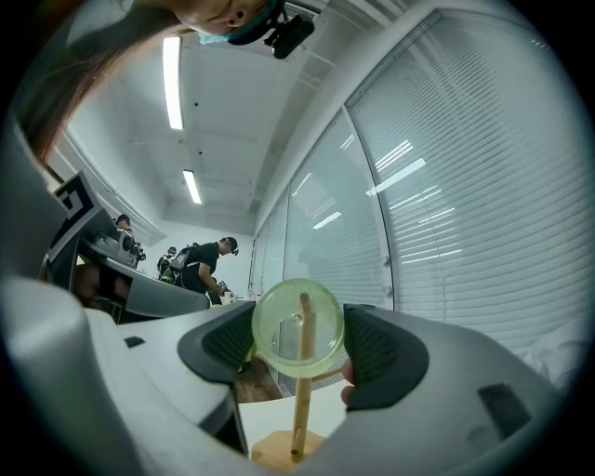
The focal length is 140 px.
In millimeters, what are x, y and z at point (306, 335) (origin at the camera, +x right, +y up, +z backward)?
(4, -60, -72)

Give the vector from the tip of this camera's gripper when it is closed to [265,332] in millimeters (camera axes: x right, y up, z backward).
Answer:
(-14, -8, 31)

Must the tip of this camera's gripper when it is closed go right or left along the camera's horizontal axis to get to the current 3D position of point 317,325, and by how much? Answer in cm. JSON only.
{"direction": "right", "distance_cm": 1.8}

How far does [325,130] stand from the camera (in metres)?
1.086

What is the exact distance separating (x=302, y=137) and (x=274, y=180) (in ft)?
3.976

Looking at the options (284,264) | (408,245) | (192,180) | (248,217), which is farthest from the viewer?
(248,217)

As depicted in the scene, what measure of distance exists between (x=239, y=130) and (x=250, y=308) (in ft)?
9.281

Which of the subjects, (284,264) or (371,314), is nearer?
(371,314)

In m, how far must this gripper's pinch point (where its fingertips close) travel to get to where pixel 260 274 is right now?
2.536

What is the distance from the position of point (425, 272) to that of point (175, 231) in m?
5.071

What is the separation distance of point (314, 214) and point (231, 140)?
92.65 inches

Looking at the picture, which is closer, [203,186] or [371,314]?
[371,314]

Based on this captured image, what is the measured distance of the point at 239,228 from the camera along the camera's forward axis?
4.241m

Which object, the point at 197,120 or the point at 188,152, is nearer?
the point at 197,120

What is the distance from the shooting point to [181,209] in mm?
3618

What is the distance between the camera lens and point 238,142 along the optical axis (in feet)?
7.303

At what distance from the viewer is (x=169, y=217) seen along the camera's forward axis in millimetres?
3411

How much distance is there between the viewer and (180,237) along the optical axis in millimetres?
3418

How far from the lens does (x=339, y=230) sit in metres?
0.750

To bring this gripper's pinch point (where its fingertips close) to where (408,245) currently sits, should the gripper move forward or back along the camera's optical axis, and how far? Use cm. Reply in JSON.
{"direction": "forward", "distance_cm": 30.2}

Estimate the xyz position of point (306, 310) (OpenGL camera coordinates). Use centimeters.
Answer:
(0.5, -4.7, -7.9)

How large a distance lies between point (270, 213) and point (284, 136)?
4.653 ft

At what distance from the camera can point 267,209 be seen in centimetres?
284.7

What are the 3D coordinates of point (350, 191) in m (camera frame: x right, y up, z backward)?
(0.280, 0.224, -0.713)

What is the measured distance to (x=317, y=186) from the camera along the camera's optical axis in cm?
107.4

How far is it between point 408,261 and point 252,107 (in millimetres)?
2578

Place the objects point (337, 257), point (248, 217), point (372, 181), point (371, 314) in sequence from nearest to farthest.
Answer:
point (371, 314) → point (372, 181) → point (337, 257) → point (248, 217)
